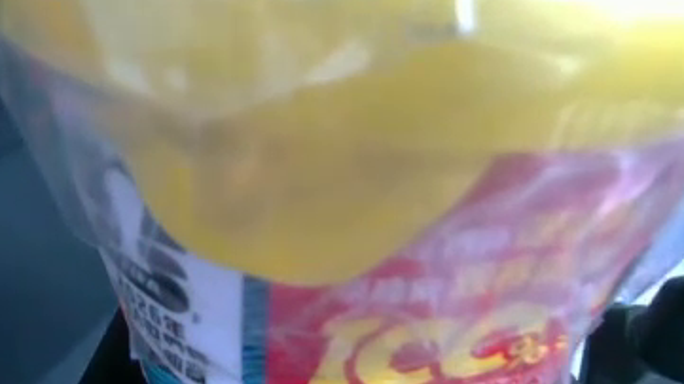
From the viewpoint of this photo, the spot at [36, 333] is 31.2 cm away.
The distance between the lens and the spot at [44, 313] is 32.3 cm.
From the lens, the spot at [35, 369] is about 29.5 cm away.
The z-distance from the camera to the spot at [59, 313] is 32.7 cm.
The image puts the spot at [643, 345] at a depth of 55.8 cm.
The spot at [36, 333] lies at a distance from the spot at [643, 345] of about 49.0 cm.
